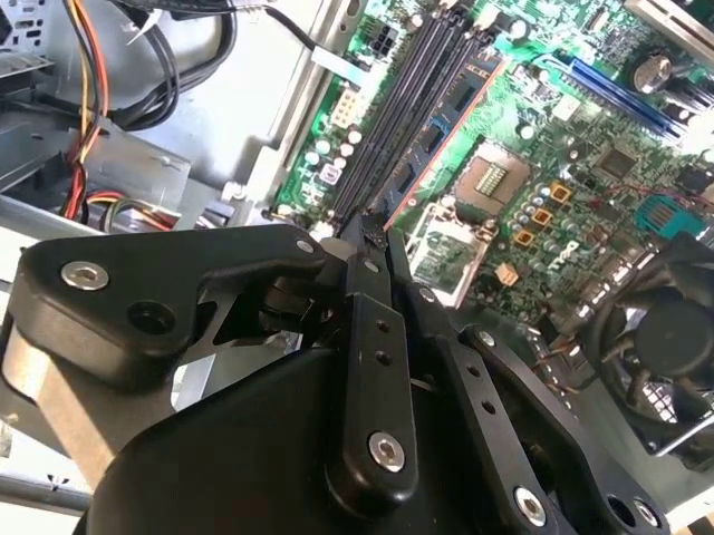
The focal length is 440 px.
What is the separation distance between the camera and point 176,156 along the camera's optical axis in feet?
0.748

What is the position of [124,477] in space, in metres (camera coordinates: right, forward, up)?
(-0.027, 0.052, -0.025)

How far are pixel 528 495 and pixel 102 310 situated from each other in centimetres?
7.1

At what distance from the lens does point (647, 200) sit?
0.967ft

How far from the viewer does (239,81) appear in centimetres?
26.5

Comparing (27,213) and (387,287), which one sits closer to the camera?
(387,287)

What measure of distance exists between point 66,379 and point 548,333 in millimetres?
334

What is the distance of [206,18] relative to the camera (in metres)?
0.246

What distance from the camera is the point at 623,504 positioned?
0.258 ft

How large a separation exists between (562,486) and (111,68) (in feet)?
0.971

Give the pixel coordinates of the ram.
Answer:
(431,138)

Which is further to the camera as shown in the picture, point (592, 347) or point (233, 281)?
point (592, 347)

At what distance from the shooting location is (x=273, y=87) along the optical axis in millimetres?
267

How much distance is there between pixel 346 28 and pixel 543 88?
11.9cm

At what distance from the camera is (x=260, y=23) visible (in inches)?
9.78

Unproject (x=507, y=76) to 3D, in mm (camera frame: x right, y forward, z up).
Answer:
(87, 252, 110)

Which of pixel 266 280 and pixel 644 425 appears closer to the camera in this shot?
pixel 266 280

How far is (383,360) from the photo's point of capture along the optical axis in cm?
8.6
